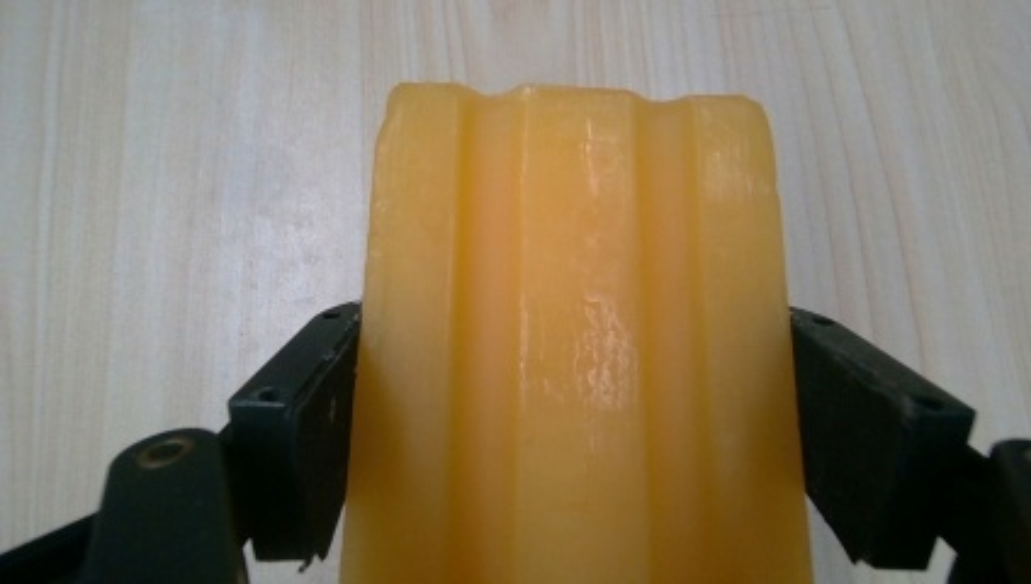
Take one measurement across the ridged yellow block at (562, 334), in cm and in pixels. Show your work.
Physical span ≈ 6.3 cm
Edges: (363, 334), (789, 334)
Span in the image = 789 − 363 = 426 px
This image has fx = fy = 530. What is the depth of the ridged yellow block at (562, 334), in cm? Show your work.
Depth = focal length × physical span / span in the image = 530 × 6.3 / 426 = 7.8 cm
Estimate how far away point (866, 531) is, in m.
0.067
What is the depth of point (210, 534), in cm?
4.9
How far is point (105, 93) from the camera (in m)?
0.187
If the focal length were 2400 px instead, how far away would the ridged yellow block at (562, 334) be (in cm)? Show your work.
Depth = focal length × physical span / span in the image = 2400 × 6.3 / 426 = 35.5 cm
